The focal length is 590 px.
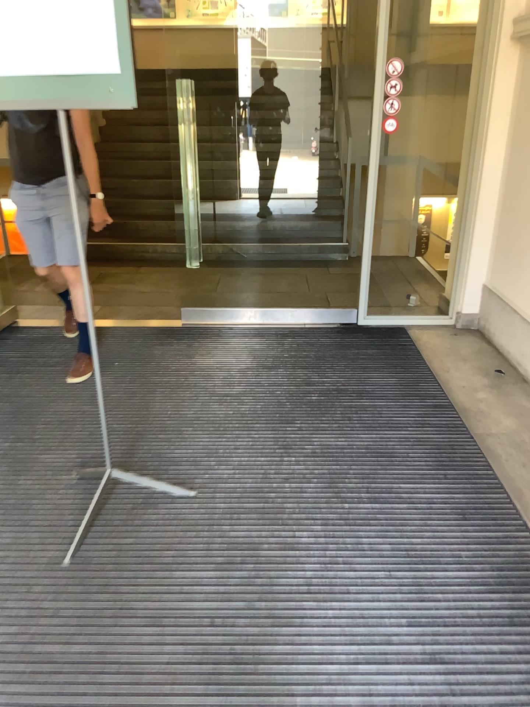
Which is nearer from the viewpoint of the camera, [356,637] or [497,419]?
[356,637]

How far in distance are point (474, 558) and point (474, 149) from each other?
264cm

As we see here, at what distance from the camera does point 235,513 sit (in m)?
2.21

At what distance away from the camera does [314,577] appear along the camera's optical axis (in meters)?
1.92

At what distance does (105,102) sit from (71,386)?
1878mm

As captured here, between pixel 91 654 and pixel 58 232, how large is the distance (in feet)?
7.41

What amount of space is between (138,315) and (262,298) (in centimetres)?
93

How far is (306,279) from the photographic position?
191 inches

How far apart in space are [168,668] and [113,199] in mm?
3805

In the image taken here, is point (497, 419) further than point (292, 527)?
Yes

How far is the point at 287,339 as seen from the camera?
3852 mm

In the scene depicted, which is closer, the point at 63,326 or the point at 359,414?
the point at 359,414

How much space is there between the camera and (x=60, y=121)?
300 centimetres

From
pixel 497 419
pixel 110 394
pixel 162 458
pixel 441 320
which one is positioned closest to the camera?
pixel 162 458

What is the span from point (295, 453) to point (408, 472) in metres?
0.49

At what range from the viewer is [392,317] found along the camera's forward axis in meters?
4.15

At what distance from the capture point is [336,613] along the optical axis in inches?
70.0

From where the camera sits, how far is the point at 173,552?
2.03 meters

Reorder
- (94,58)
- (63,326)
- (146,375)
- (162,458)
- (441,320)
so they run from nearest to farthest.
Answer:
(94,58)
(162,458)
(146,375)
(63,326)
(441,320)

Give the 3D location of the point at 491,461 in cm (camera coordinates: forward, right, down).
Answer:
(252, 97, 49)

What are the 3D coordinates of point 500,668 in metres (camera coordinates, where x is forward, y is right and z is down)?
(1.61, 0.64, 0.88)

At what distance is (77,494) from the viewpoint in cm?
231

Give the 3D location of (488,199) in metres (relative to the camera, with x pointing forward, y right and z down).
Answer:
(3.72, 1.42, -0.93)
